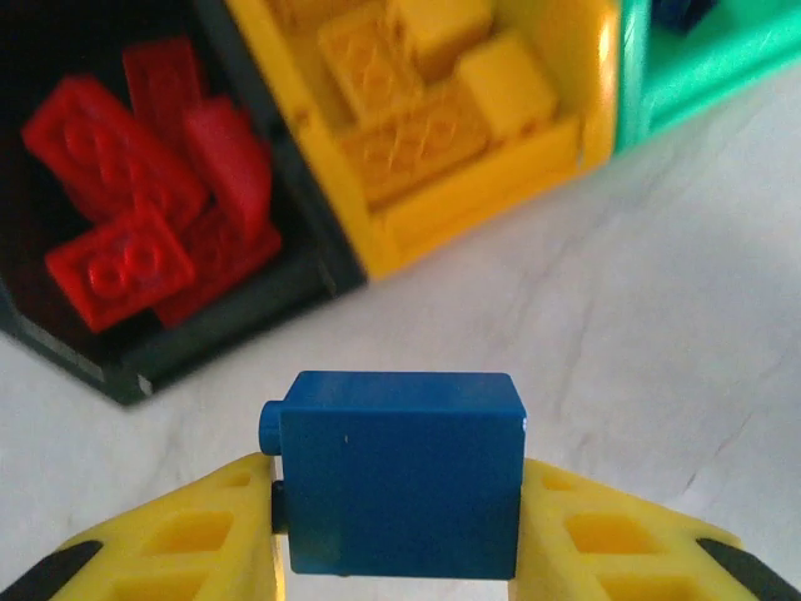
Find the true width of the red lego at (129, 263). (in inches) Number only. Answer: 1.9
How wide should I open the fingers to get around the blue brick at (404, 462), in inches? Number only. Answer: 1.5
